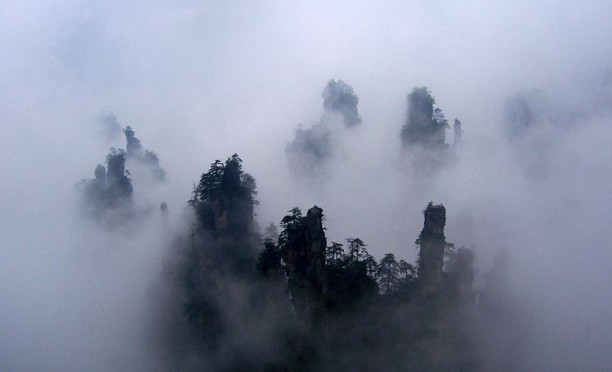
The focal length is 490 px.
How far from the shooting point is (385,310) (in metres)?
63.1

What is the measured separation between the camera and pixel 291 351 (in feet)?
209

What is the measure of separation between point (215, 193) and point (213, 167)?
436 centimetres

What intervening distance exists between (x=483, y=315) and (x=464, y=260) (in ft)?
36.0

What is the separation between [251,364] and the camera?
2680 inches

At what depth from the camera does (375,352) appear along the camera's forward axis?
6267cm

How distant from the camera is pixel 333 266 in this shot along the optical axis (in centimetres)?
6463

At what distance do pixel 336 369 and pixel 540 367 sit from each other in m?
30.6

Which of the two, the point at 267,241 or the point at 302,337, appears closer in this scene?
the point at 302,337

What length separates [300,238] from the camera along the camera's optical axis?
59.8 meters

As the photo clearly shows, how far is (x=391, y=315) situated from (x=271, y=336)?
16.7 metres

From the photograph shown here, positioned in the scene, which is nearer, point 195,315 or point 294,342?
point 294,342

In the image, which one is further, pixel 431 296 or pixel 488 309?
pixel 488 309

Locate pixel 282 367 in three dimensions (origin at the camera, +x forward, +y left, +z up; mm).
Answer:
(64451, 3049, -23697)

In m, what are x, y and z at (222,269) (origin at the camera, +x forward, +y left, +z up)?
(76.01, 12.93, -12.82)

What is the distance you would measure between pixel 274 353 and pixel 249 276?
43.7 feet

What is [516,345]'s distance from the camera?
70.8 m

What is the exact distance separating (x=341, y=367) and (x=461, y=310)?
58.9 ft

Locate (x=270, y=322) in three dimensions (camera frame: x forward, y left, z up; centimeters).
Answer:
(6795, 491, -1878)

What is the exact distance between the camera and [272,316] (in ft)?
223

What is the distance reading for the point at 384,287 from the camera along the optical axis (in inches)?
2633
